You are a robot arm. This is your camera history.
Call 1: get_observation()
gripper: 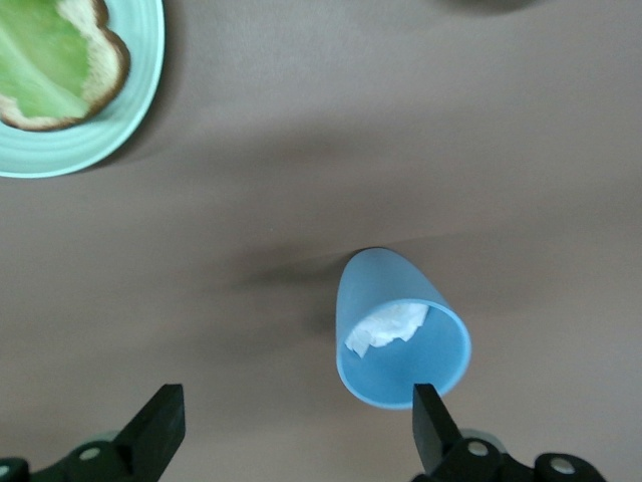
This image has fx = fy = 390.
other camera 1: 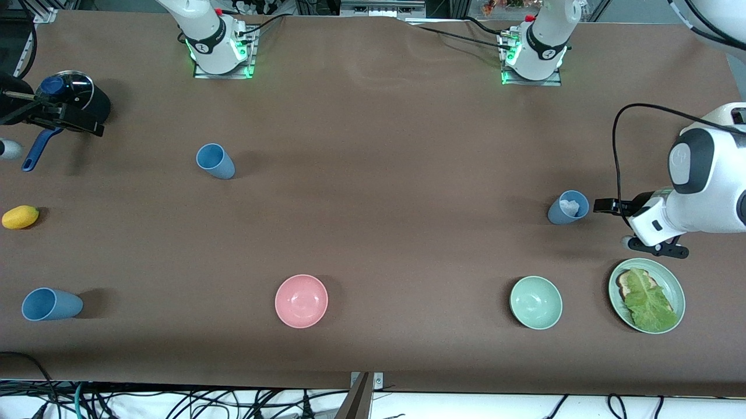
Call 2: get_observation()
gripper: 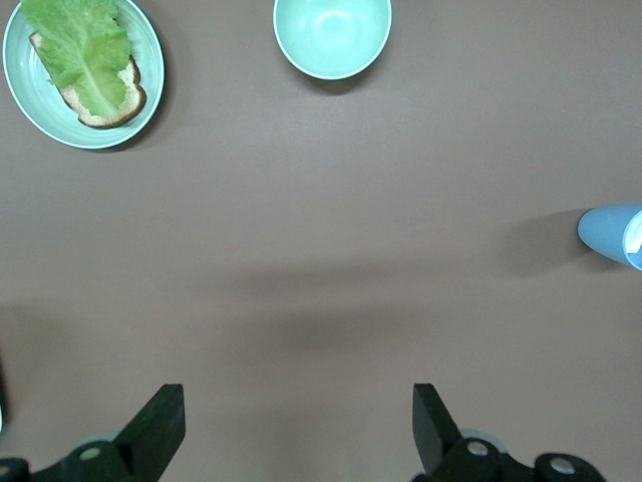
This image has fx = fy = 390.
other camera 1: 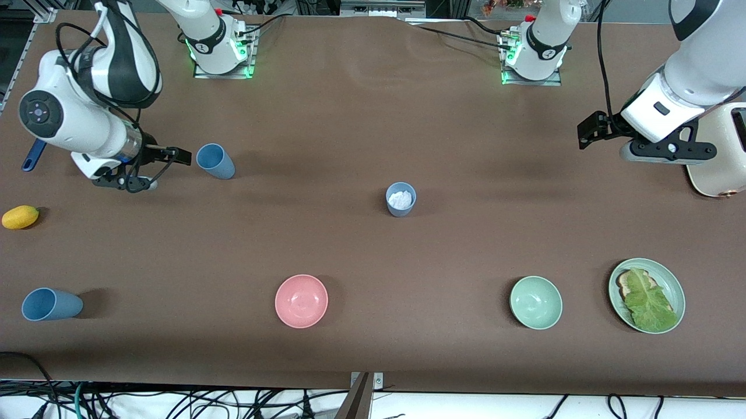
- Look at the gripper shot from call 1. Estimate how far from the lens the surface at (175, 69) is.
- About 0.254 m.
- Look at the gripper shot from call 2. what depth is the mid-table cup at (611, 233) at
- Maybe 0.449 m.
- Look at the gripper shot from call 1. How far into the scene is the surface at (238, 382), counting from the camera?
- It's roughly 0.354 m from the lens.
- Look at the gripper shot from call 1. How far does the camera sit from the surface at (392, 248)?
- I'd say 0.311 m.
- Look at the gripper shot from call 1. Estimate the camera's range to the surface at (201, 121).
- Somewhere near 0.267 m.
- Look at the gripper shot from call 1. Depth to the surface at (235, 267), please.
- It's 0.310 m away.
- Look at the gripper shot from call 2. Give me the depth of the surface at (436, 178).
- Estimated at 0.516 m.
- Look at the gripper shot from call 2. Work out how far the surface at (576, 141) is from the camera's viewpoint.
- Depth: 0.504 m.
